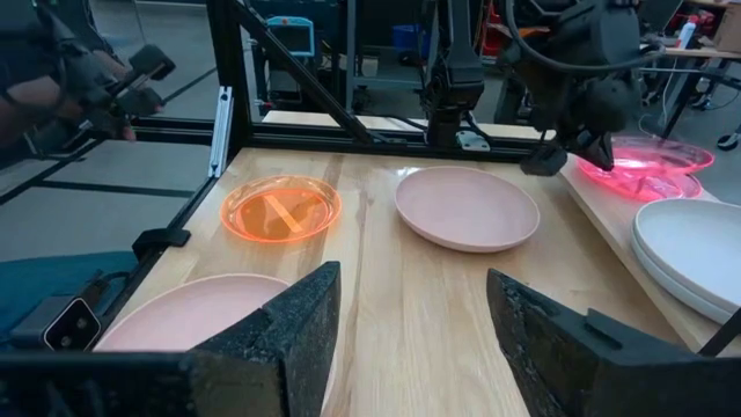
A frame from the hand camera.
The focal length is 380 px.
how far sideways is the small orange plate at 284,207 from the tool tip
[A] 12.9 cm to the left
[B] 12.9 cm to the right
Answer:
A
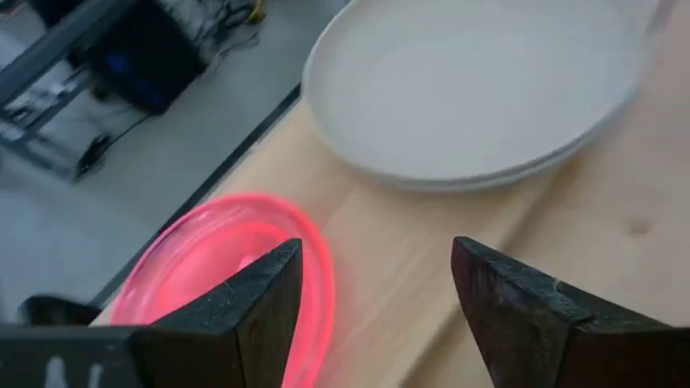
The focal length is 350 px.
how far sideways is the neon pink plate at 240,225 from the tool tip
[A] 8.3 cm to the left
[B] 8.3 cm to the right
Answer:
A
